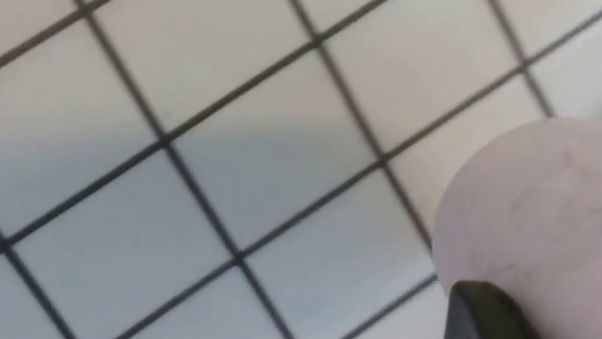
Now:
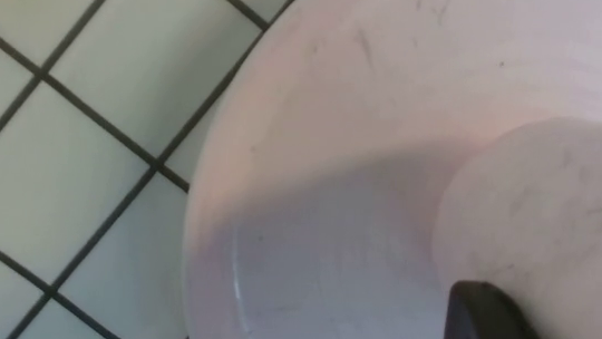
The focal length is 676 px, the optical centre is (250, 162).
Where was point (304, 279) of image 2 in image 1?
out of view
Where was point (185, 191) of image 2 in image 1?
hidden
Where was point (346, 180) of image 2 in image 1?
out of view
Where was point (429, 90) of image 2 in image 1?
out of view
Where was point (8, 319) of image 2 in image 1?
[384, 292]
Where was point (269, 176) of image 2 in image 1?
out of view
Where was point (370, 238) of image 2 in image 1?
out of view
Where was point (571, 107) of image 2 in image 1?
out of view
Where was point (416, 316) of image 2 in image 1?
out of view
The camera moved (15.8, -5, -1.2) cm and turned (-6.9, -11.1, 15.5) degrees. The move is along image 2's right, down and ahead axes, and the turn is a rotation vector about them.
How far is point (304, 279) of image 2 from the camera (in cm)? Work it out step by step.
Same point in image 1: out of view, so can't triangulate
Depth ~ 19.9 cm
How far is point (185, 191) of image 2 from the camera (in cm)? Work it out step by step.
Same point in image 1: hidden, so can't triangulate
Depth ~ 20.3 cm
